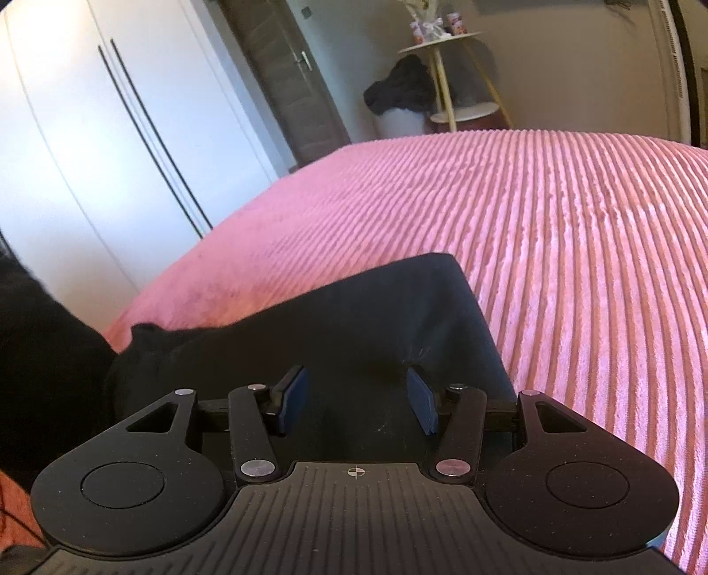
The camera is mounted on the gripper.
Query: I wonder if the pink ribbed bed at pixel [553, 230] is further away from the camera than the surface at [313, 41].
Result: no
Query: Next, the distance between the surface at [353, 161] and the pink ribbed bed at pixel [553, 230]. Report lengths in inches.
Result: 17.9 in
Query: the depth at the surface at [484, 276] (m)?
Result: 0.241 m
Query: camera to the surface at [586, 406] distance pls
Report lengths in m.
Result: 0.140 m
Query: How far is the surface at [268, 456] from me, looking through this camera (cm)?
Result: 6.2 cm
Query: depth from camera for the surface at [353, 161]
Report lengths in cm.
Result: 60.9 cm
